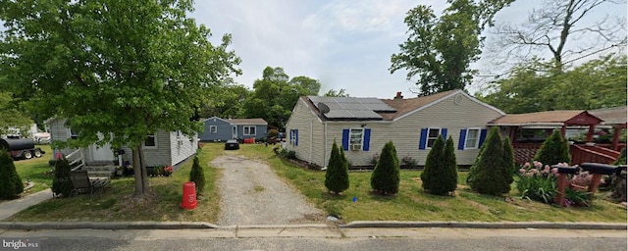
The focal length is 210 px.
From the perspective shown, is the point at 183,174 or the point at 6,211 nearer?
the point at 6,211

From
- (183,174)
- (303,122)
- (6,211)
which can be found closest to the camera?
(6,211)

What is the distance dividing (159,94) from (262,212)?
3954 millimetres

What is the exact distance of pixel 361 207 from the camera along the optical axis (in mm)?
5879

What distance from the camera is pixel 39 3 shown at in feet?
14.3

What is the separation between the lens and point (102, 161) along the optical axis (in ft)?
32.3

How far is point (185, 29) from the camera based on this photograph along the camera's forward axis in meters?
5.72

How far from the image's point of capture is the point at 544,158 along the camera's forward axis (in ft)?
27.9

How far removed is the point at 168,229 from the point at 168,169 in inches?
232

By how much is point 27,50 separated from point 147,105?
2.57 meters

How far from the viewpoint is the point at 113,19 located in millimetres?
4832

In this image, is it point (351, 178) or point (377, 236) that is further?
point (351, 178)

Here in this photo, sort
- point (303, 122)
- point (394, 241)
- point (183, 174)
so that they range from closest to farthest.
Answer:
1. point (394, 241)
2. point (183, 174)
3. point (303, 122)

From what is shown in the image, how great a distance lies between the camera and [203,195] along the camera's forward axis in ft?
22.0

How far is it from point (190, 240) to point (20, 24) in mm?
6156

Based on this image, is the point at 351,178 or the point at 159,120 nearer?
the point at 159,120

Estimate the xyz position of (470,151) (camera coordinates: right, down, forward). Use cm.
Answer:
(953, 158, 1287)

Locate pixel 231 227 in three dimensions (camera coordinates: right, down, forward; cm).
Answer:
(-188, 232, 478)

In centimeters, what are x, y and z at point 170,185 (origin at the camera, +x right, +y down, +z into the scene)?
(-531, 223, 780)

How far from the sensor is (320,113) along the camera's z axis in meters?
11.5

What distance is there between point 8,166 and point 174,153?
4.87 meters

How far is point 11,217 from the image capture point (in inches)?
200

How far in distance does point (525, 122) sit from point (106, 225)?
55.2 feet
